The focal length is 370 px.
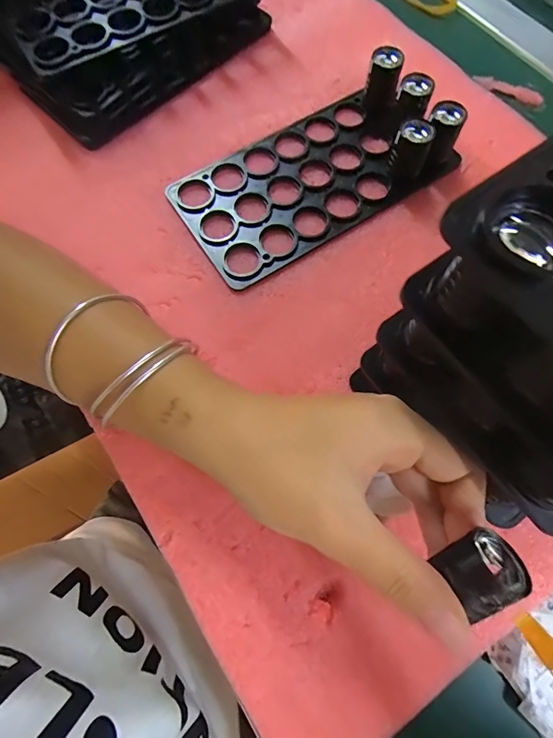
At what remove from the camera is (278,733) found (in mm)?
167

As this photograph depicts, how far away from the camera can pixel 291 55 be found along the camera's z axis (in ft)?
1.007

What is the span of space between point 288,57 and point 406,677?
1.403ft

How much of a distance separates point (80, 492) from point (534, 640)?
2.513ft

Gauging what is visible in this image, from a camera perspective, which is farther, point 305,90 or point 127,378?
point 305,90

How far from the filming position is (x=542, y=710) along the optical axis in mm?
172

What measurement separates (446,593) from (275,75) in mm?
361

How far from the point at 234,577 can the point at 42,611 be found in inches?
5.90

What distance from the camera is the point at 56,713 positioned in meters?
0.181

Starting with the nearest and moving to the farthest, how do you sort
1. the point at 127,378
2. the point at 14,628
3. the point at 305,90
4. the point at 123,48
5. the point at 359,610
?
the point at 127,378, the point at 359,610, the point at 14,628, the point at 123,48, the point at 305,90

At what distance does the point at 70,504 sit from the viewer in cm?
70.1

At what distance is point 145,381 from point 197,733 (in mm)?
269

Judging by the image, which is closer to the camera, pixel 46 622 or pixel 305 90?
pixel 46 622

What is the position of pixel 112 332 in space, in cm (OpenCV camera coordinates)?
(-8.5, -1.9, 19.0)

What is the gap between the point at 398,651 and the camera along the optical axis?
6.93 inches

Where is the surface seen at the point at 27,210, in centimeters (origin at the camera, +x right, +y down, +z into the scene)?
(-22.2, -14.1, 33.0)

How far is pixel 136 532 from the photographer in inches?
17.76

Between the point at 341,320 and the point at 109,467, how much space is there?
0.640m

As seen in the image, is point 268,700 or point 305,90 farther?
point 305,90

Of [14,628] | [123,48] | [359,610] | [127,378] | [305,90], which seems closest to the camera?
[127,378]

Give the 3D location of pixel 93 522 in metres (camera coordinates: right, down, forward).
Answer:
(-0.238, 0.199, 0.480)

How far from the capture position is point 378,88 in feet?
0.865

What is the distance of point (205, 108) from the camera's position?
0.944 feet
